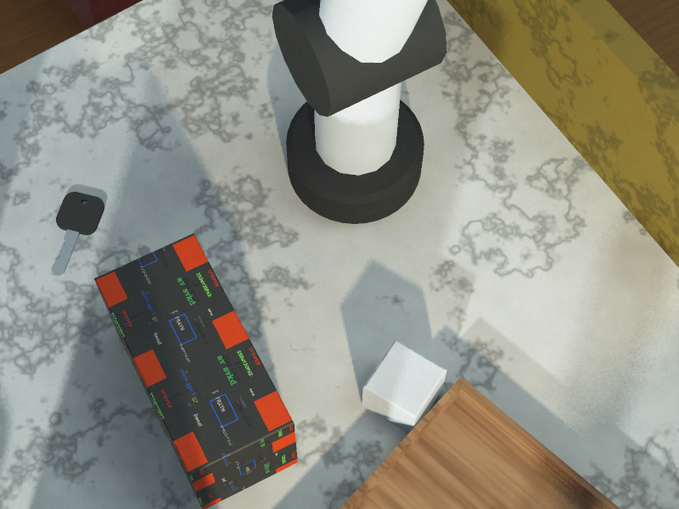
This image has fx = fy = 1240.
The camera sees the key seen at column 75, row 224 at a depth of 78.4 centimetres.
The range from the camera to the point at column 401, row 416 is 70.9 centimetres.
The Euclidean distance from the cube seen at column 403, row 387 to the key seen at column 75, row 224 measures 23.7 centimetres.
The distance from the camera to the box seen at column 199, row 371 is 66.5 centimetres.
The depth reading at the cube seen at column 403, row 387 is 70.5 centimetres.
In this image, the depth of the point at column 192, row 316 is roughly 67.9 centimetres.
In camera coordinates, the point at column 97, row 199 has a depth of 79.2 centimetres.
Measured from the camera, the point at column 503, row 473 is 71.7 centimetres away.
